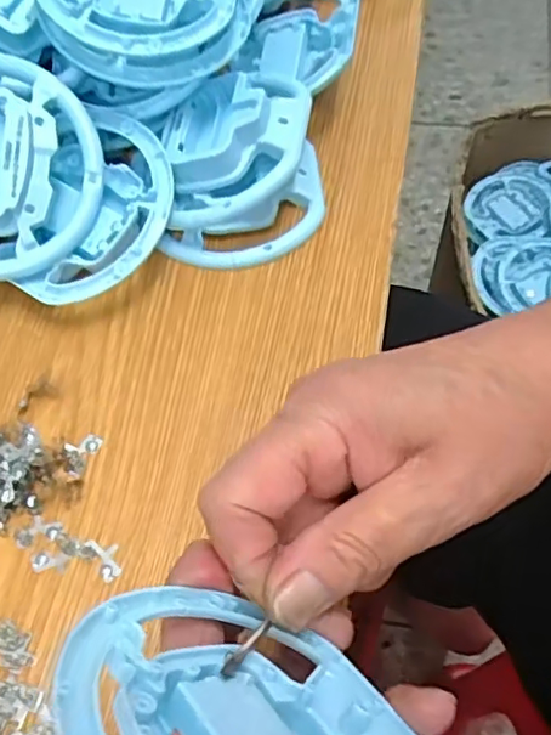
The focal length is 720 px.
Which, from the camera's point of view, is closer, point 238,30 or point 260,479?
point 260,479

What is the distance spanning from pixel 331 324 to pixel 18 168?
16.0 centimetres

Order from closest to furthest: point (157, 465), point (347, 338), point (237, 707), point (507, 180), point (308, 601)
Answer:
point (237, 707) → point (308, 601) → point (157, 465) → point (347, 338) → point (507, 180)

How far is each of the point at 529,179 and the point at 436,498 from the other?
830 mm

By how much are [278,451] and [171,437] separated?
0.122 meters

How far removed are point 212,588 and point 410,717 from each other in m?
0.067

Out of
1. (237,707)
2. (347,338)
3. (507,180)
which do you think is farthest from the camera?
(507,180)

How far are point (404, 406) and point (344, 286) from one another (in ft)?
0.536

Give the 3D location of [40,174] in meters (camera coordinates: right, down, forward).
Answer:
(-0.110, -0.088, 0.347)

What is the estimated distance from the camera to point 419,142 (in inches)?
59.41

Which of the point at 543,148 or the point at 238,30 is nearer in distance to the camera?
the point at 238,30

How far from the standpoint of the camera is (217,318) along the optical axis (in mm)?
353

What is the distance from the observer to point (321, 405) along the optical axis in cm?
20.9

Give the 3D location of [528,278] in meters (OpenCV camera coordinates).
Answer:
(0.278, -0.094, 0.817)

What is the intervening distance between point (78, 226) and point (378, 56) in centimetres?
23.2

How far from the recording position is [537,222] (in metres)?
0.893

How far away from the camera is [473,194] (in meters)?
0.930

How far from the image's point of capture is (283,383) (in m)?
0.331

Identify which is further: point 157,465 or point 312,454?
point 157,465

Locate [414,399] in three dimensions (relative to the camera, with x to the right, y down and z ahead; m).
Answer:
(0.040, 0.010, 0.208)

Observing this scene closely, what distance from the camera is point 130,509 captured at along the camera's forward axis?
29.8 cm

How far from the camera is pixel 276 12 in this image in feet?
1.484

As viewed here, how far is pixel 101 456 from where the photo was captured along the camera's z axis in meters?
0.313
